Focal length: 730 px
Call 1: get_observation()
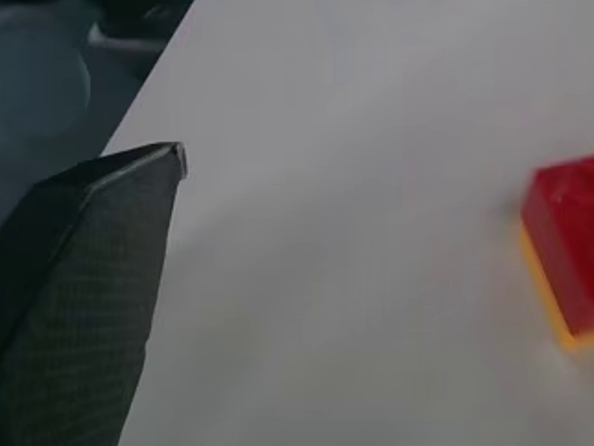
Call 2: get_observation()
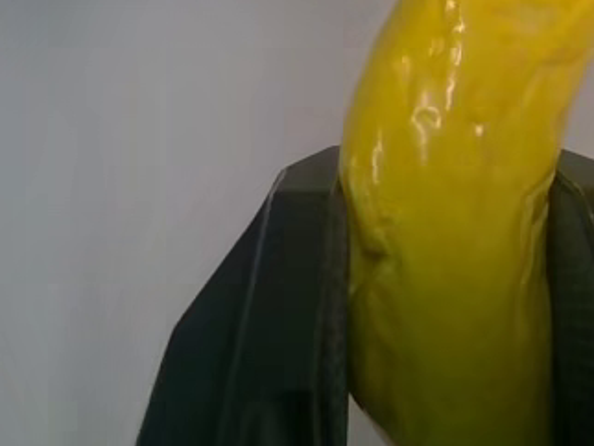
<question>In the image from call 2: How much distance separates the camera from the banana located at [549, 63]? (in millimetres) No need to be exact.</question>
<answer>68 mm</answer>
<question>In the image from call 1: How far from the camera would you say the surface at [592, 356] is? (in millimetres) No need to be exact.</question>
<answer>144 mm</answer>
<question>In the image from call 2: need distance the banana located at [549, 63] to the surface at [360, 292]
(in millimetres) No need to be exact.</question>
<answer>29 mm</answer>
